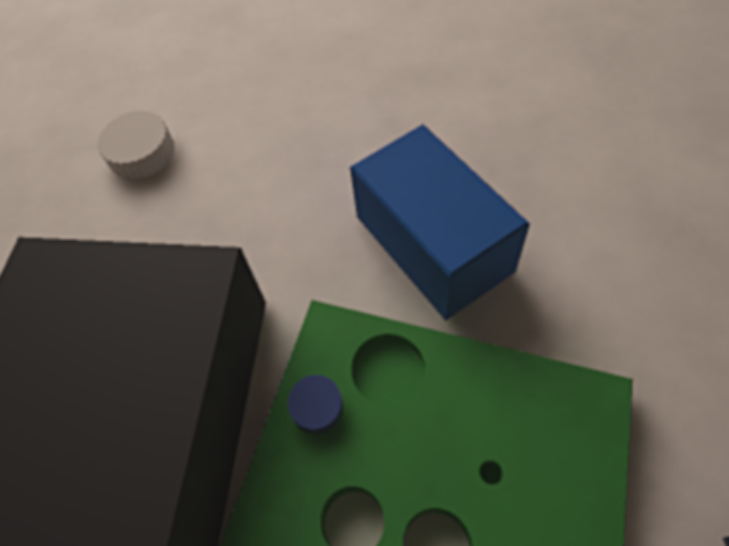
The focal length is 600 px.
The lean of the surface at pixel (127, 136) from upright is 90 degrees.
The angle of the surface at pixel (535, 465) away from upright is 90 degrees.
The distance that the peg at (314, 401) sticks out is 1 cm.
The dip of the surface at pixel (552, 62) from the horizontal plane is 0 degrees.
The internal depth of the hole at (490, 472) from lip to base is 1 cm.
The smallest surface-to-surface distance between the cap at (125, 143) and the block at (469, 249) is 14 cm.
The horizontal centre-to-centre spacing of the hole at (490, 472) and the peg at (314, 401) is 9 cm.
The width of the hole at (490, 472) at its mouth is 1 cm.
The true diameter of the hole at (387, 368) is 4 cm.
